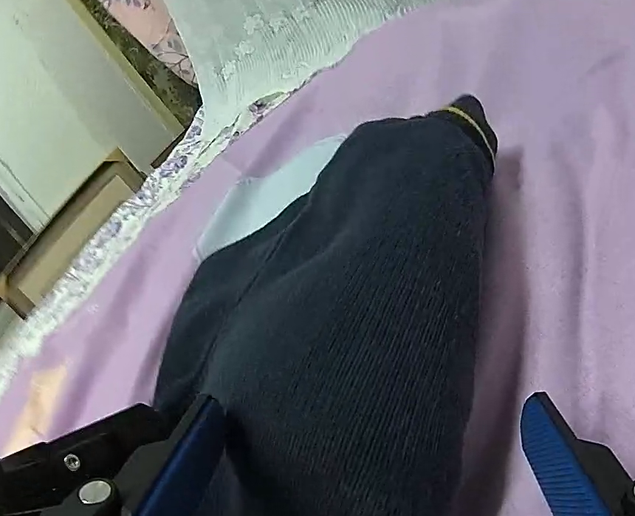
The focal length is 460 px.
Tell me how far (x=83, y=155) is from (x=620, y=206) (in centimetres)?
165.6

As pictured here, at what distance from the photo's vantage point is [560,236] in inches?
6.84

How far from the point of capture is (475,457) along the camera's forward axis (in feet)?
0.424

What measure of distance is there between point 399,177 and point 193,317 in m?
0.120

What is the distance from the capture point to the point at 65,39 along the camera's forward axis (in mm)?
1324

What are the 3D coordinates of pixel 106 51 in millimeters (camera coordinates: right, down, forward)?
(-792, -752, 1419)

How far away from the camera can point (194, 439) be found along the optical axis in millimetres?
98

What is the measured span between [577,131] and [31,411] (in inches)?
23.40

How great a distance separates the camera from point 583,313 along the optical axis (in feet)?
0.465

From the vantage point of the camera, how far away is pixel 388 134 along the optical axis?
0.200m

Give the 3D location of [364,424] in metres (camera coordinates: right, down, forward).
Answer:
(0.012, 0.044, 0.114)

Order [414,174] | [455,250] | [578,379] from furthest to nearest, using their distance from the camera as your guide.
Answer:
[414,174]
[455,250]
[578,379]

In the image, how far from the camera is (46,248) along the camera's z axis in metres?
1.382

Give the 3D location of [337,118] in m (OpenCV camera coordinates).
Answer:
(0.018, -0.143, 0.452)

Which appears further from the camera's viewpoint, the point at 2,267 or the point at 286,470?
the point at 2,267

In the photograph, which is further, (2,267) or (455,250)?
(2,267)

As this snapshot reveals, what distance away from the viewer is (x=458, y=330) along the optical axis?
13.6cm

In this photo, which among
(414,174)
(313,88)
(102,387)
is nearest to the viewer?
(414,174)

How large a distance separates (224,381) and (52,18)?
1734 millimetres

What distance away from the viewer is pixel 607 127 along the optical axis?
7.98 inches

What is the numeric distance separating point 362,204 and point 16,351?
2.687 ft

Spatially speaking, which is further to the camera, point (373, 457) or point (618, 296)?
point (618, 296)

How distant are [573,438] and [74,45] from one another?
1778mm
